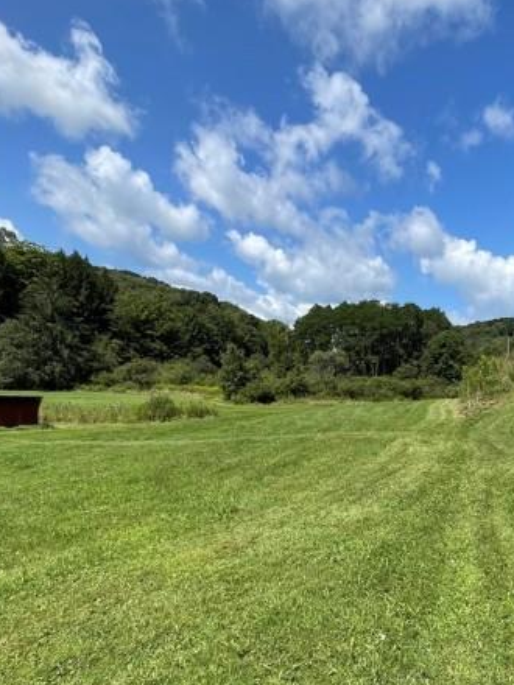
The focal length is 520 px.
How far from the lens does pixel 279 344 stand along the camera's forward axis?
66.7 m

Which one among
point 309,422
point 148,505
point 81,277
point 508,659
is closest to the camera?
point 508,659

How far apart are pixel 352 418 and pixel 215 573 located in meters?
11.0

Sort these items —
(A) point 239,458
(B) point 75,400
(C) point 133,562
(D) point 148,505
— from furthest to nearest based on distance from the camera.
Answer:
(B) point 75,400, (A) point 239,458, (D) point 148,505, (C) point 133,562

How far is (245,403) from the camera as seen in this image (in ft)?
129

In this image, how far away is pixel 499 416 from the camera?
42.2ft

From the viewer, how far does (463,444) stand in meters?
9.19

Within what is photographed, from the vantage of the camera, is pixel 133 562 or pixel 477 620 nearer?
pixel 477 620

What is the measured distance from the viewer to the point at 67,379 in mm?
59165

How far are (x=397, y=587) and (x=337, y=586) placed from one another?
1.46ft

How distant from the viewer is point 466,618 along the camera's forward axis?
2915 mm

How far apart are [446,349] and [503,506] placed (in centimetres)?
6837

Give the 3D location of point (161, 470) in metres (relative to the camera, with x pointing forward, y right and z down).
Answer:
(7.25, -1.31, 1.84)

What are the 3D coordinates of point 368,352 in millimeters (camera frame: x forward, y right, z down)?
(78580, 17240, 1976)

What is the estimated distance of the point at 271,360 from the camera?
59.1m

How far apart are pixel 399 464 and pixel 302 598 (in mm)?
4670

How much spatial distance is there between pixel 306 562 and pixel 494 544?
172cm

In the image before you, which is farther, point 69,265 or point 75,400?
point 69,265

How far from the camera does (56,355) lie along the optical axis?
195ft

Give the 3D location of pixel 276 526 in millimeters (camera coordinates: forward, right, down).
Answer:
(4875, 191, 1832)

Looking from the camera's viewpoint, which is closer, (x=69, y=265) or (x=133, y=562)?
(x=133, y=562)

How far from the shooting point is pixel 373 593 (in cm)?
332

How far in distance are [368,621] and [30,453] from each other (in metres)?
7.77
